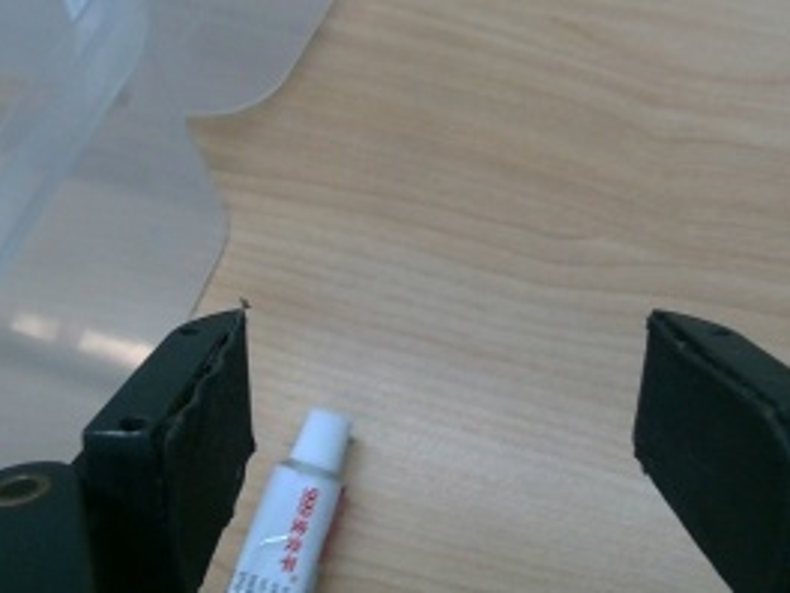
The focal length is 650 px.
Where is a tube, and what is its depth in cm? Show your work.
Position in the image: (270, 561)
Edge pixels: (250, 536), (318, 559)
Size in pixels = √((318 - 250)² + (559 - 536)²) = 72 px
Physical size ≈ 1.9 cm
Distance = focal length · physical size / size in pixels = 650 · 1.9 / 72 = 17.2 cm
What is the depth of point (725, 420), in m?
0.081
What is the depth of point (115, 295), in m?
0.222
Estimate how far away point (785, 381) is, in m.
0.078
